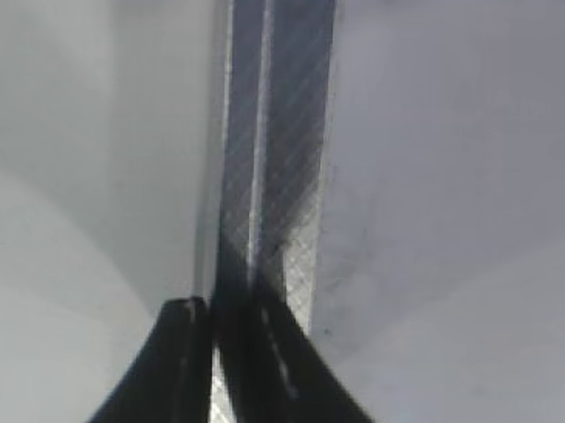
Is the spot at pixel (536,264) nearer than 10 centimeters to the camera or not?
no
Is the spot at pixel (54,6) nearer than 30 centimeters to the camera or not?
yes
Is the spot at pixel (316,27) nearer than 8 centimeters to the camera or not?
no
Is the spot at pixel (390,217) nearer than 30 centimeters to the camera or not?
yes
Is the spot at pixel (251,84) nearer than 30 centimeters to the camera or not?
yes
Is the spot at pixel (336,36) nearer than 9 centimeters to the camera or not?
no
